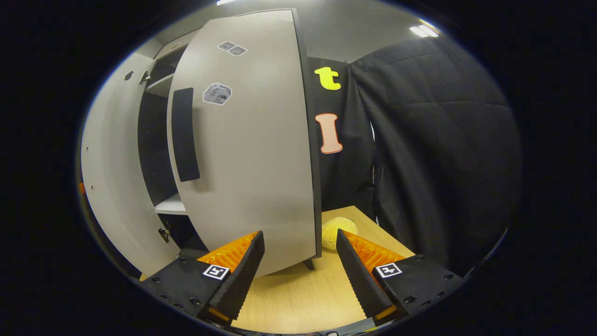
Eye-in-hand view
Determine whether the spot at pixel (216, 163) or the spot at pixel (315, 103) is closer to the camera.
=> The spot at pixel (216, 163)
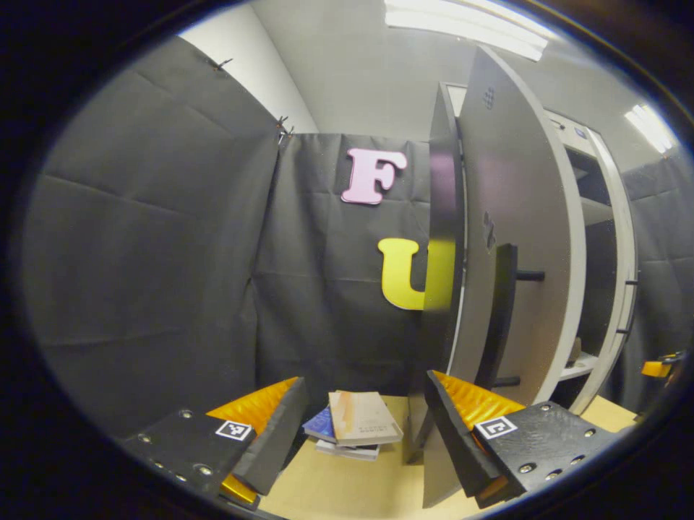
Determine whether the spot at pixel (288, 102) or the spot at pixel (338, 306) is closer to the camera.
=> The spot at pixel (338, 306)
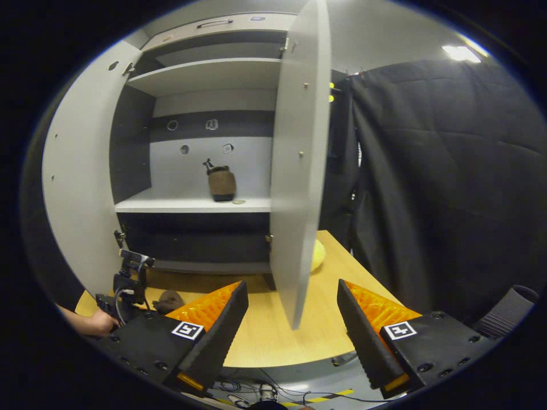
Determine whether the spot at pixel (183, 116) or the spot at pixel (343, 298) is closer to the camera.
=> The spot at pixel (343, 298)
